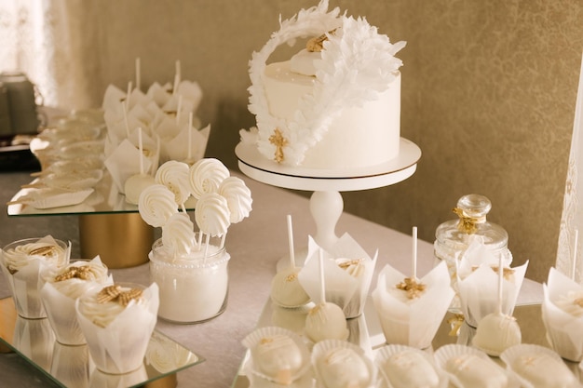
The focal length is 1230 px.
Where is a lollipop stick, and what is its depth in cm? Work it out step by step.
Pixel: (500, 284)
Edge pixels: (499, 314), (501, 255)
Span in the image = √((501 - 499)² + (314 - 255)²) = 59 px
True span ≈ 6.6 cm
Depth = focal length · true span / span in the image = 1230 · 6.6 / 59 = 137.6 cm
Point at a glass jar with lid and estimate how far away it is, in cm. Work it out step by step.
Pixel: (469, 234)
Edge pixels: (435, 256), (489, 221)
Span in the image = √((489 - 435)² + (256 - 221)²) = 64 px
True span ≈ 8.2 cm
Depth = focal length · true span / span in the image = 1230 · 8.2 / 64 = 157.6 cm
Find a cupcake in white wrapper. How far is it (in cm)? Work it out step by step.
Pixel: (118, 325)
Edge pixels: (108, 372), (127, 283)
Span in the image = √((127 - 108)² + (372 - 283)²) = 91 px
True span ≈ 10.0 cm
Depth = focal length · true span / span in the image = 1230 · 10.0 / 91 = 135.2 cm
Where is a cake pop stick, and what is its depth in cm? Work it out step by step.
Pixel: (291, 242)
Edge pixels: (289, 214), (292, 267)
Span in the image = √((292 - 289)² + (267 - 214)²) = 53 px
True span ≈ 6.4 cm
Depth = focal length · true span / span in the image = 1230 · 6.4 / 53 = 148.5 cm
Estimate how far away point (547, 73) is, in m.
1.757
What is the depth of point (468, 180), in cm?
192.4
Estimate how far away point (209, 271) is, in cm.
152.6
